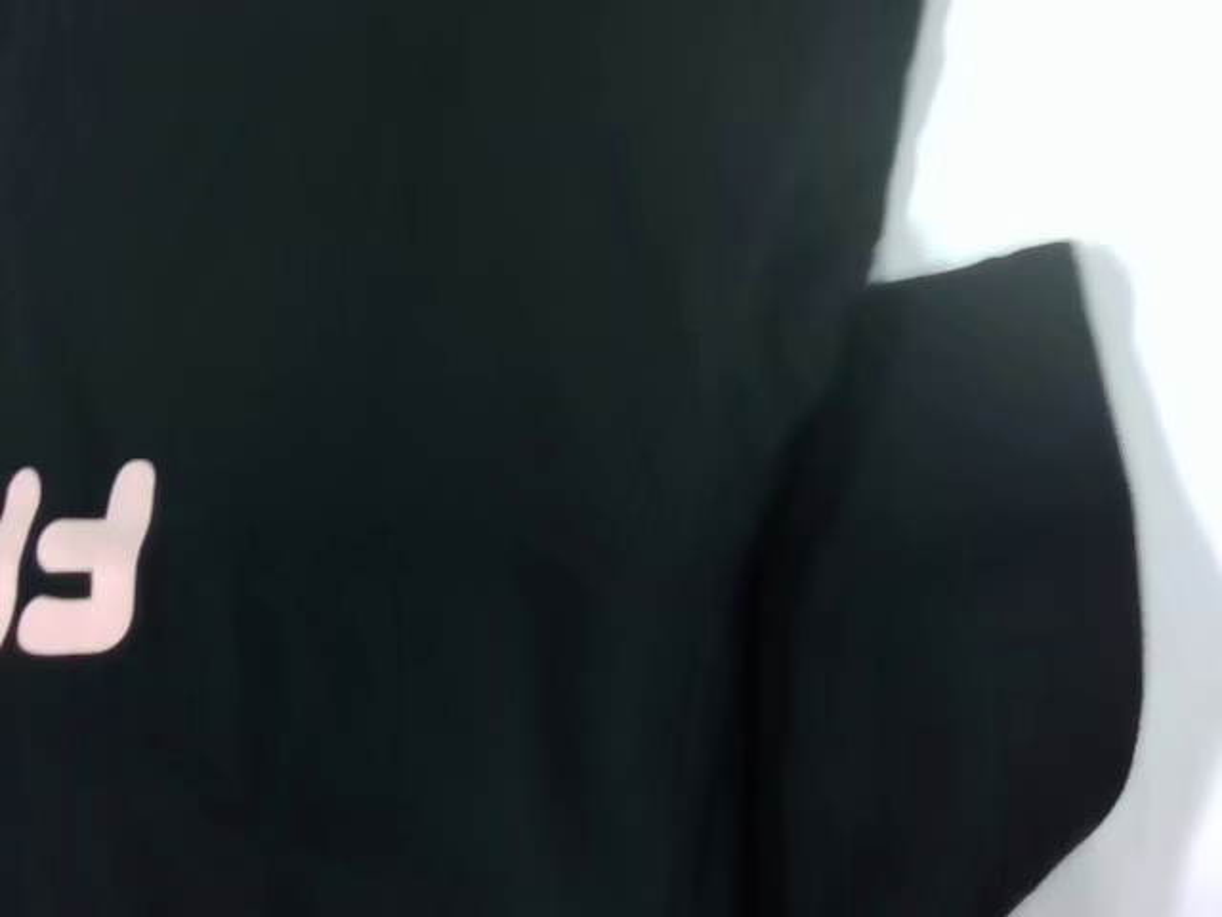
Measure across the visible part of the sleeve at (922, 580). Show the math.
Physical span ≈ 6.5 cm
Edge pixels: (760, 580), (1137, 580)
Span in the image = 1137 - 760 = 377 px
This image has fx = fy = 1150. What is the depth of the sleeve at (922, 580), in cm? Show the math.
Distance = focal length * physical span / span in the image = 1150 * 6.5 / 377 = 19.8 cm
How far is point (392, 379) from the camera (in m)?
0.264
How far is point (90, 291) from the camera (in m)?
0.310
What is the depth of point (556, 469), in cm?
24.2
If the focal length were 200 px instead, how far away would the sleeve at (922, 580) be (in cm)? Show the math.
Distance = focal length * physical span / span in the image = 200 * 6.5 / 377 = 3.4 cm
